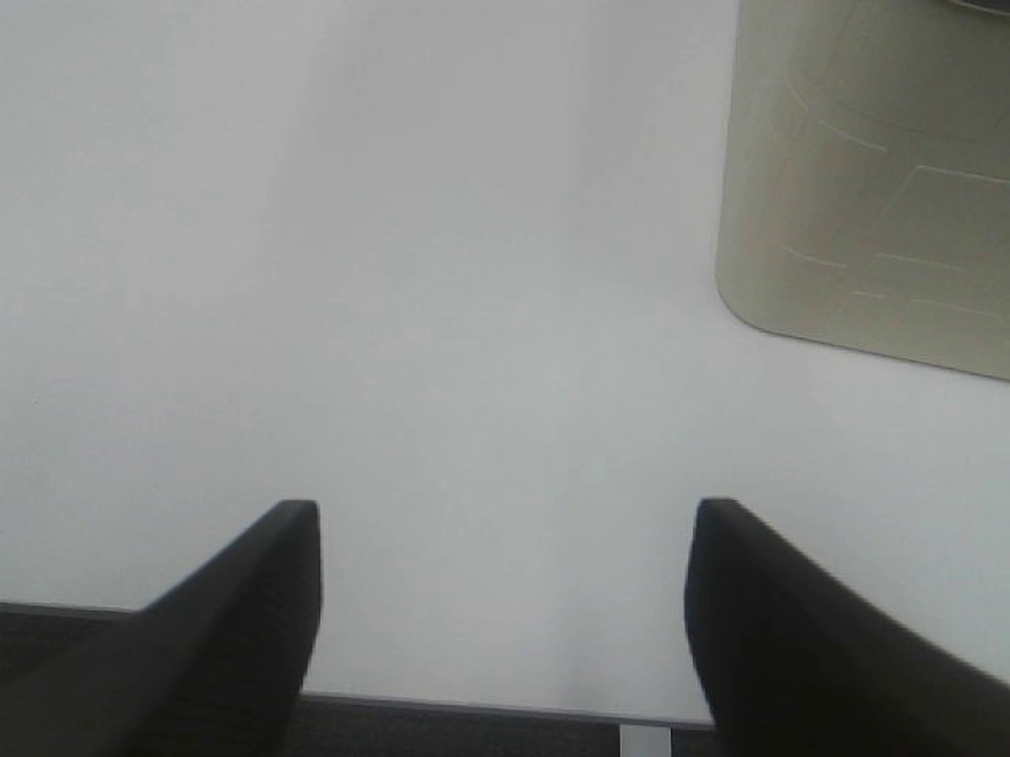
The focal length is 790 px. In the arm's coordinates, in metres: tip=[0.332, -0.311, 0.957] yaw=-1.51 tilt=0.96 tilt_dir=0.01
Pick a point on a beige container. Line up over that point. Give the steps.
Beige container: pixel (864, 232)
Spot straight below the gripper: (453, 750)
Error right in the picture ≈ 0.153 m
Error up in the picture ≈ 0.169 m
Picture right, in the arm's axes = (cos(yaw), sin(yaw)) = (cos(-1.51), sin(-1.51)) = (0.061, -0.998)
Picture up, in the arm's axes = (-sin(yaw), cos(yaw)) = (0.998, 0.061)
Move = error right · picture right + error up · picture up = 0.153 · (0.061, -0.998) + 0.169 · (0.998, 0.061) = (0.178, -0.142) m
New position = tip + move = (0.332, -0.311) + (0.178, -0.142) = (0.510, -0.453) m
Distance to move = √(0.178² + (-0.142)²) = 0.228 m
Lined up to begin with (within 0.02 m)? 0.228 ≥ 0.02, so no
